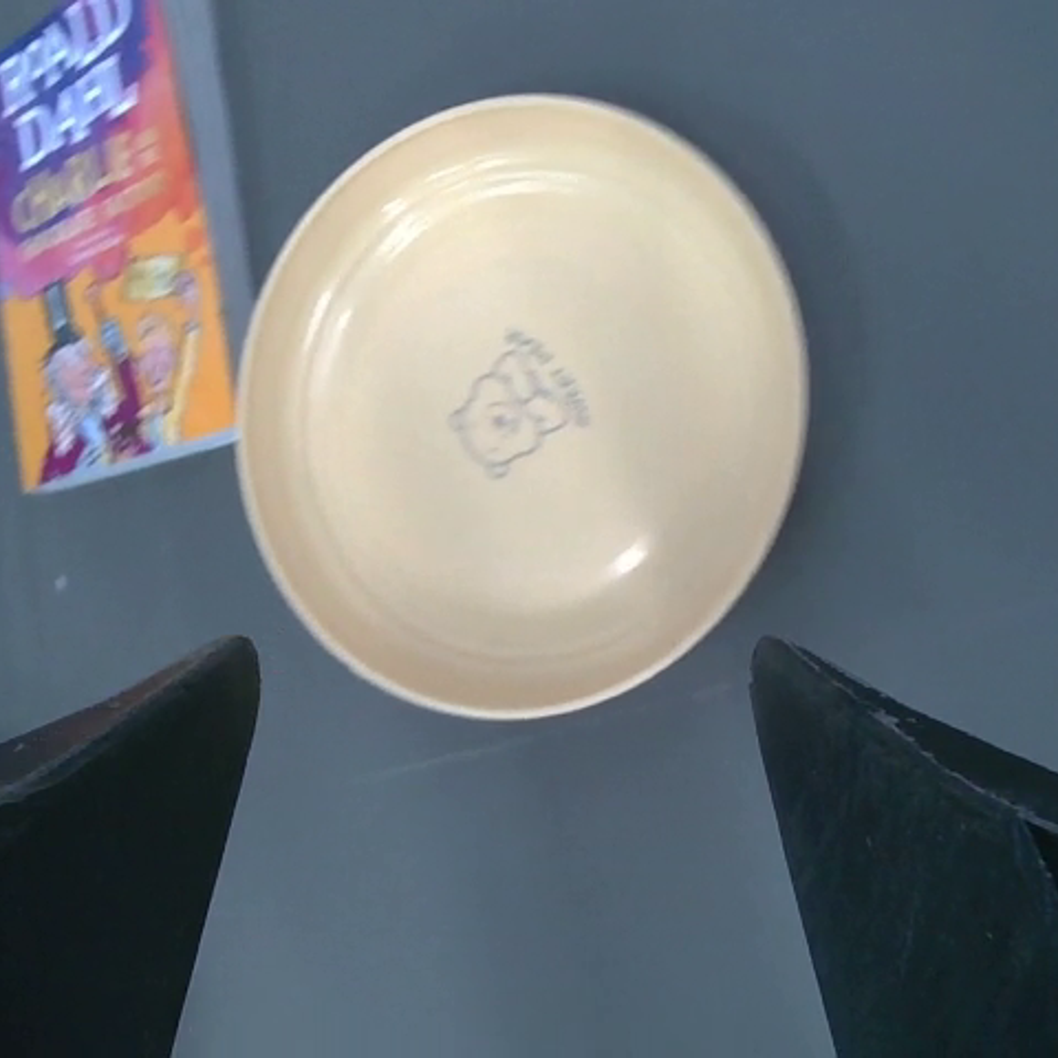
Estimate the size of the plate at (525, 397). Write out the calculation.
Actual size ≈ 19.5 cm
Edge pixels: (522, 98), (522, 717)
Size in the image = 717 − 98 = 619 px
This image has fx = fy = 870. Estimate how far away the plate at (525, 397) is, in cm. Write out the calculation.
Depth = focal length × actual size ÷ size in the image = 870 × 19.5 ÷ 619 = 27.4 cm
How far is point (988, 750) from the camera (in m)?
0.096
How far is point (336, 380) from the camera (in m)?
0.317
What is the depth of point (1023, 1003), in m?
0.071
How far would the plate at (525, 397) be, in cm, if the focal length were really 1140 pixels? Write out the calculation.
Depth = focal length × actual size ÷ size in the image = 1140 × 19.5 ÷ 619 = 35.9 cm
